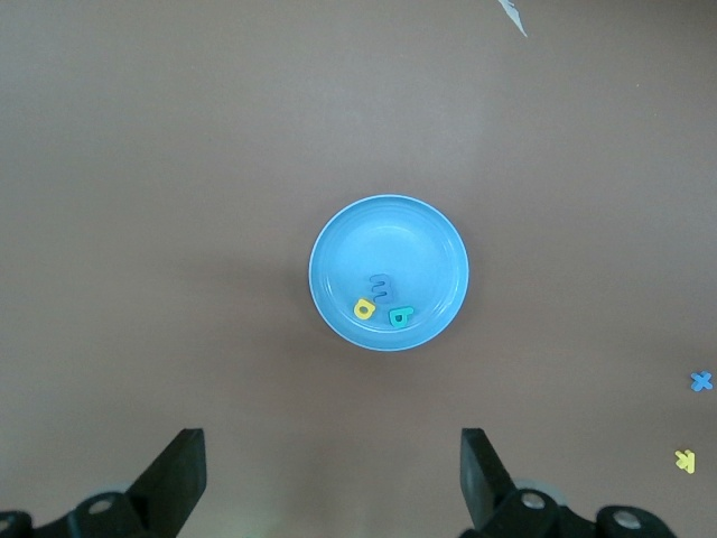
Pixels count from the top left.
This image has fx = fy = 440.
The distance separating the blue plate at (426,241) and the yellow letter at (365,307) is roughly 11.4 centimetres.
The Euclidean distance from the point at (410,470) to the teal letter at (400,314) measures 23.6 centimetres.
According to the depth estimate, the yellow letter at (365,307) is 56.0 centimetres from the camera.
